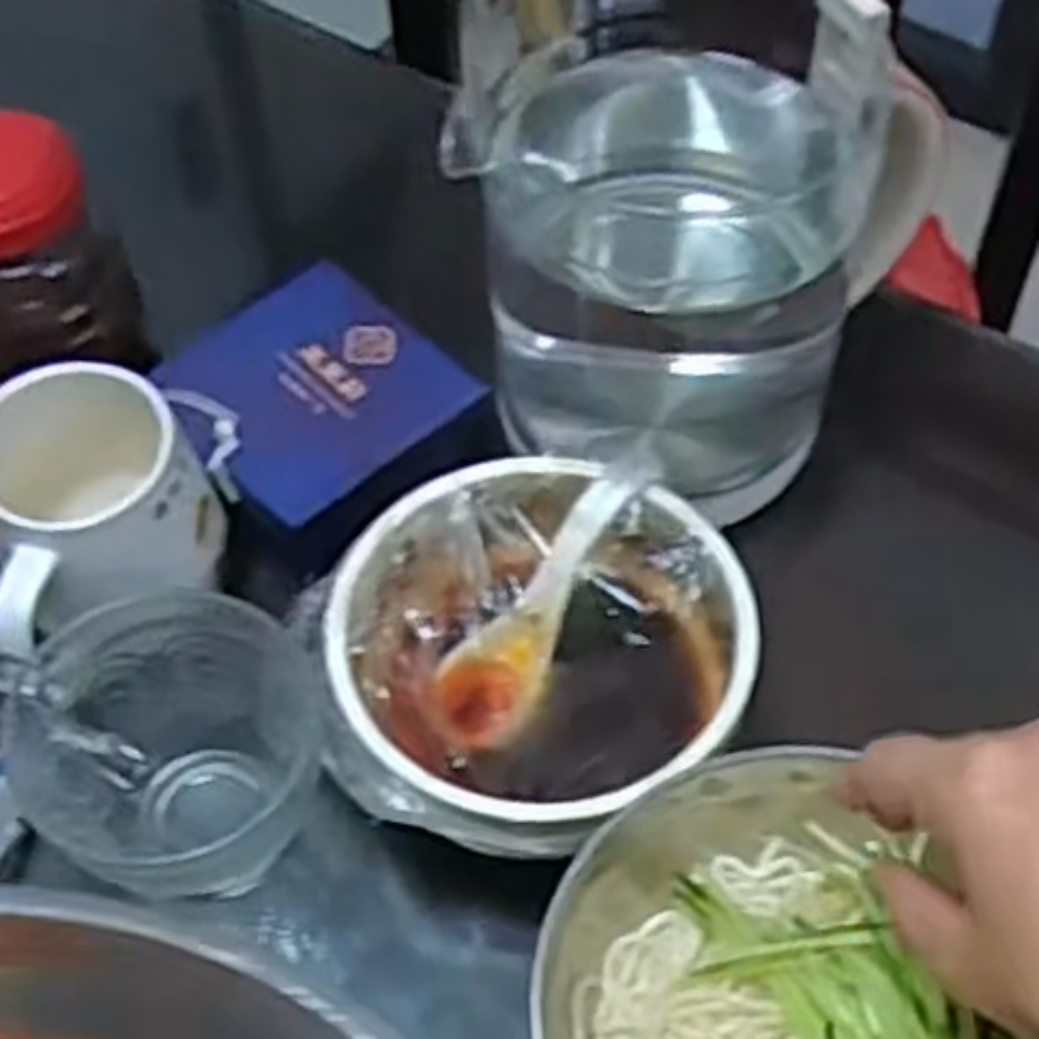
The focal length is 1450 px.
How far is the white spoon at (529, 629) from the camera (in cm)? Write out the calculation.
Opposite edges: (656, 469), (439, 730)
Physical span across the view: about 12.9 cm
Apparent span = sqrt((656 - 439)^2 + (730 - 469)^2) = 339 px
Distance from the camera = focal length * physical span / apparent span = 1450 * 12.9 / 339 = 55.2 cm
